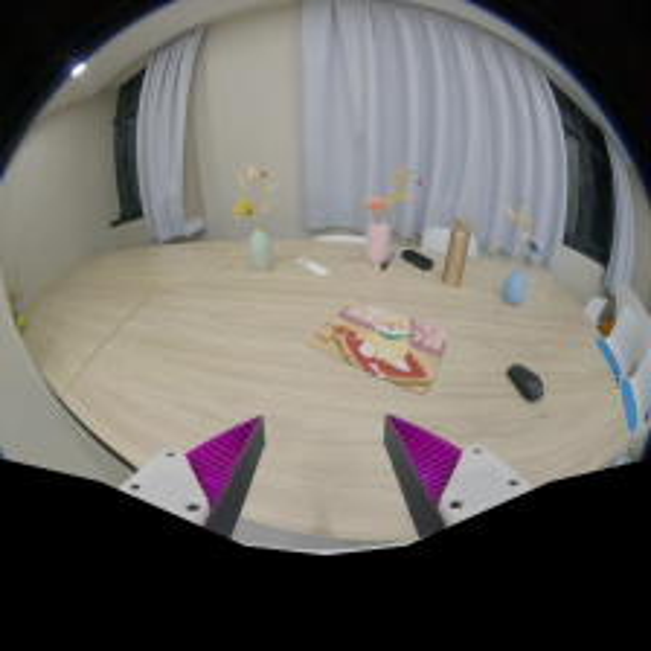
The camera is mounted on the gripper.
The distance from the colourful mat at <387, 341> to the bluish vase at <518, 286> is 48.8 centimetres.
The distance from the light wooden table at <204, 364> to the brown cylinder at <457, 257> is 73.2 centimetres.
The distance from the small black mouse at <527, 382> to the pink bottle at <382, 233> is 60.7 centimetres.
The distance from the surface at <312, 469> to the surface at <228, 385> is 22.0 centimetres.
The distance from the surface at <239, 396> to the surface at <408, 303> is 47.4 centimetres.
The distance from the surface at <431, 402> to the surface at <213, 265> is 83.3 centimetres.
